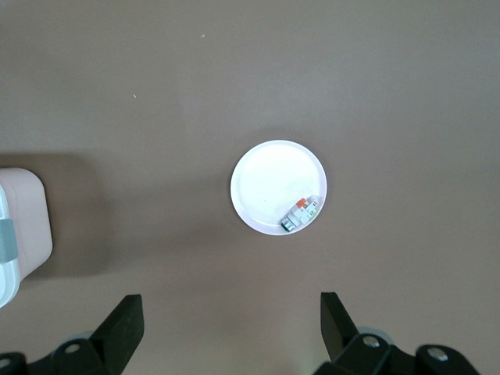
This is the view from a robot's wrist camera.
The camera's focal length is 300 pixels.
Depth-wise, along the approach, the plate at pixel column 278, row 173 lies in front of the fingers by 17.0 in.
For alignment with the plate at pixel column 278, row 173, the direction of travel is right.
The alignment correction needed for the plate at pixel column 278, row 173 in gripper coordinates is 2.6 in right and 1.5 in up.
